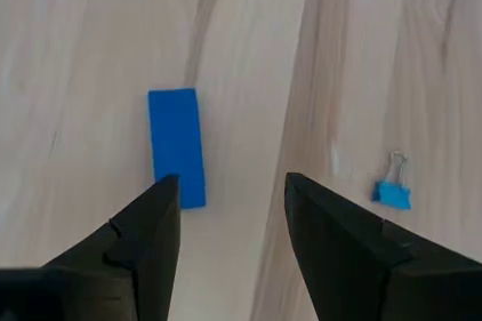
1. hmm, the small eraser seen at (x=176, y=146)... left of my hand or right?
left
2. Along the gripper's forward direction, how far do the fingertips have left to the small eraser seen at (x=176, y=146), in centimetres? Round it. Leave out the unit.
4
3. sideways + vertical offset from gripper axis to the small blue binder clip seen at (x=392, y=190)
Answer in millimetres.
right: 78; down: 30
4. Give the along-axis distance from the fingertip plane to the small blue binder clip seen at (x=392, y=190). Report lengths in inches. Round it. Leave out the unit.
2
